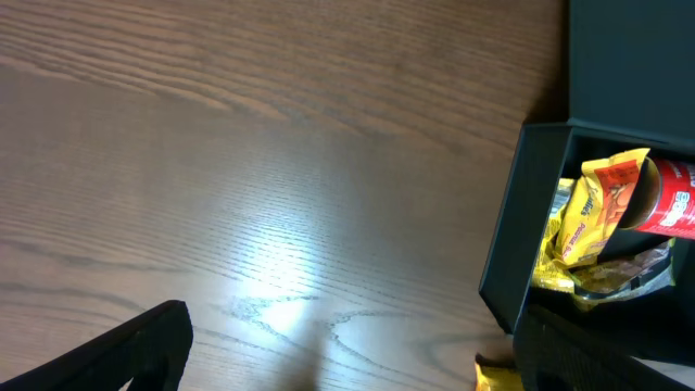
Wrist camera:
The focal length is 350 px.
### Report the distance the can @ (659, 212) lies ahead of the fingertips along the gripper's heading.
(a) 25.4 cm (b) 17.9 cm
(b)

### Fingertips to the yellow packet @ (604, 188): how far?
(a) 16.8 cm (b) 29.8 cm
(b)

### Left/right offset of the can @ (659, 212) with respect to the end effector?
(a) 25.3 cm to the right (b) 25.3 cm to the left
(a)

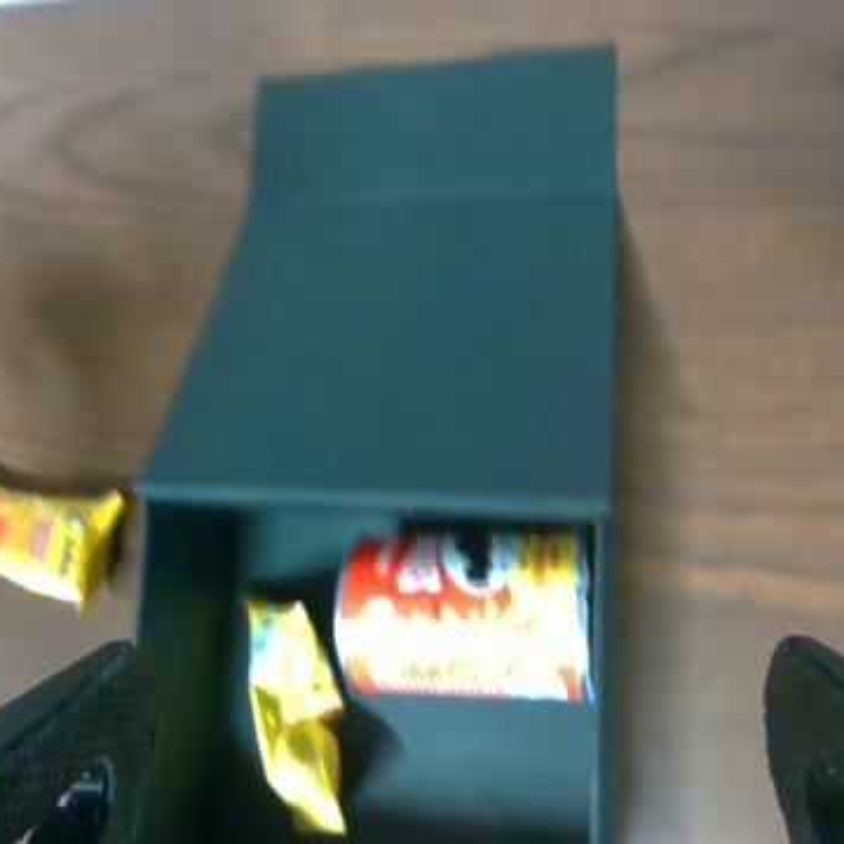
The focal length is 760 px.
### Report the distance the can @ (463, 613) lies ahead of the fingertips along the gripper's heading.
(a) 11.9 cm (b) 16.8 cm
(b)

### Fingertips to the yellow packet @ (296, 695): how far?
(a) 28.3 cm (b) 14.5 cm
(a)

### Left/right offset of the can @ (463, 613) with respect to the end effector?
0.5 cm to the right

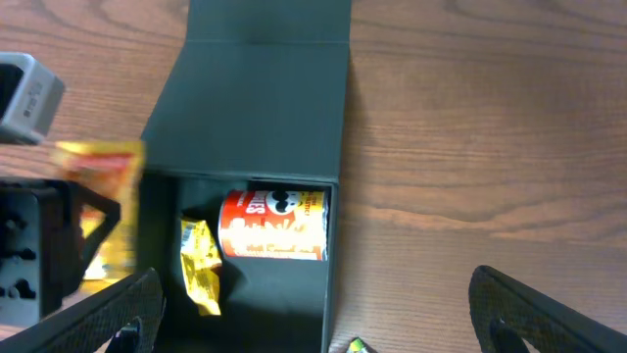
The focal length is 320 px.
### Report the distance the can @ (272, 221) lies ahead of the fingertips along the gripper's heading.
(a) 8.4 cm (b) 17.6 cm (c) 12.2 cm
(b)

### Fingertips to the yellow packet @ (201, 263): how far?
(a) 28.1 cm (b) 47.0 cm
(a)

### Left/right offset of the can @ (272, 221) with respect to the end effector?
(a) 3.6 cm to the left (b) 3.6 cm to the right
(a)

